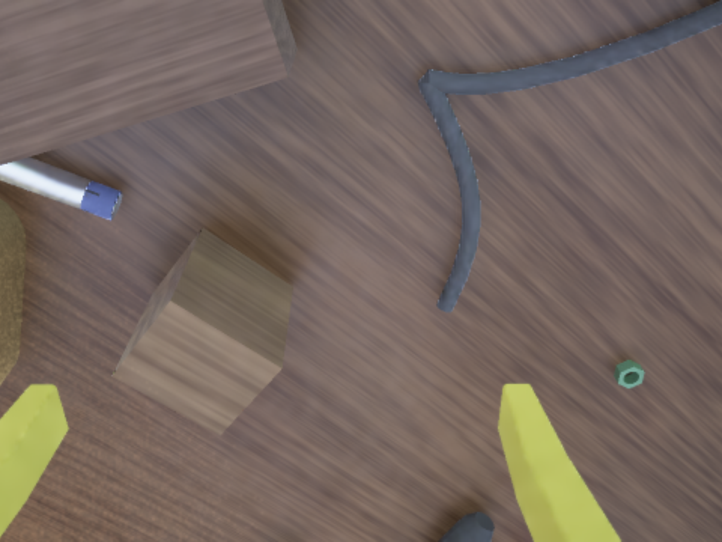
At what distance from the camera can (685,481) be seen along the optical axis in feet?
0.981

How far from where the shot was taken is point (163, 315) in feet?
0.627

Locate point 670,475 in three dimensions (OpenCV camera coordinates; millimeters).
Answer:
(140, 92, 297)

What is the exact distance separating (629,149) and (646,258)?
0.145 ft

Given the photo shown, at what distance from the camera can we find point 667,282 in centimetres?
24.7

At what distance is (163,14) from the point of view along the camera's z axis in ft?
0.531

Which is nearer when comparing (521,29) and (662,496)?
(521,29)

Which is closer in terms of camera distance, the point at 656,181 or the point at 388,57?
the point at 388,57

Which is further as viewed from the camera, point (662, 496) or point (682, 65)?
point (662, 496)

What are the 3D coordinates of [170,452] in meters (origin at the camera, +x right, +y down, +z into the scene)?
(-0.083, 0.079, 0.284)

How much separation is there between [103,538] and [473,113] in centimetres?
25.8

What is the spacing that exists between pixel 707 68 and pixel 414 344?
138 mm

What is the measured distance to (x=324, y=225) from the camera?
0.762ft

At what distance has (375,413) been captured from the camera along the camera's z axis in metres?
0.276

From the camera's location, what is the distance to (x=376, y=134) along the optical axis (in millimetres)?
217

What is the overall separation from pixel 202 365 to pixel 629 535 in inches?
9.23

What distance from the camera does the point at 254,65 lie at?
168 millimetres

